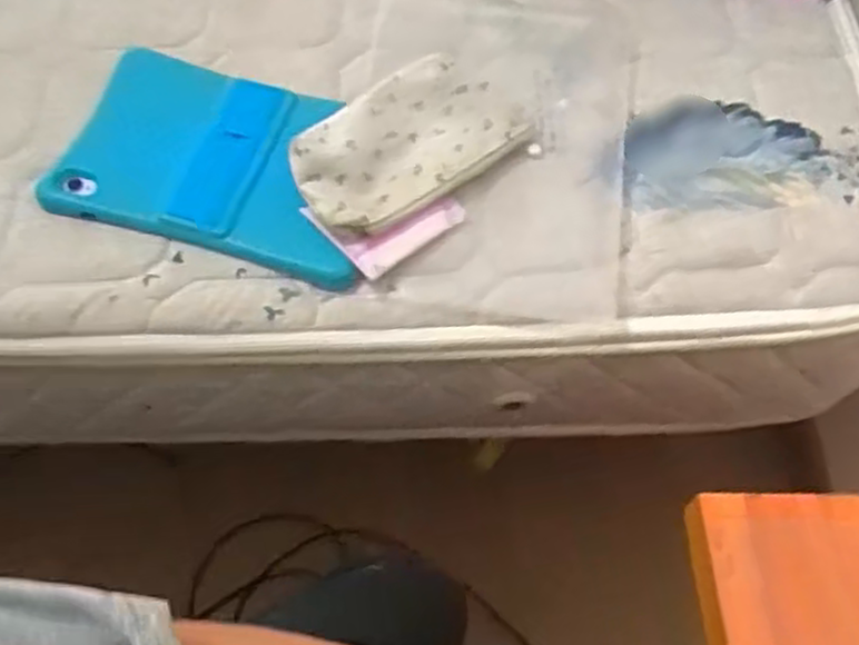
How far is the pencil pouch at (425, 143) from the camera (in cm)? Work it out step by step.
Endpoints: (306, 203), (492, 86)
Real size ≈ 17.9 cm
Size in the image = √((492 - 306)² + (203 - 86)²) = 220 px
Focal length ≈ 850 px
Depth = focal length · real size / size in the image = 850 · 17.9 / 220 = 69.2 cm
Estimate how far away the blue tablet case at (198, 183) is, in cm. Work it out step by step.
Endpoints: (35, 185), (358, 275)
Real size ≈ 27.4 cm
Size in the image = √((358 - 35)² + (275 - 185)²) = 335 px
Depth = focal length · real size / size in the image = 850 · 27.4 / 335 = 69.5 cm
